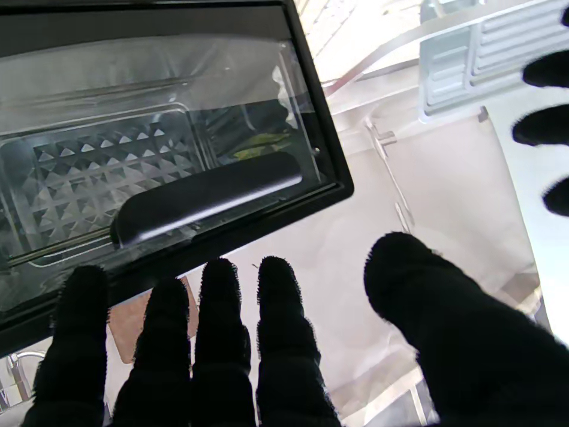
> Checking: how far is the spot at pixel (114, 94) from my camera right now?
about 7.5 inches
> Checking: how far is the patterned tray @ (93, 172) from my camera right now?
about 7.1 inches
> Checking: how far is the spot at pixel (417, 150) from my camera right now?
about 34.6 inches
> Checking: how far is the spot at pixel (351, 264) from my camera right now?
about 29.5 inches
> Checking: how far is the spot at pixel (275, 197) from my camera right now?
about 9.8 inches
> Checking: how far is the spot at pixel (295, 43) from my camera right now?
about 10.6 inches
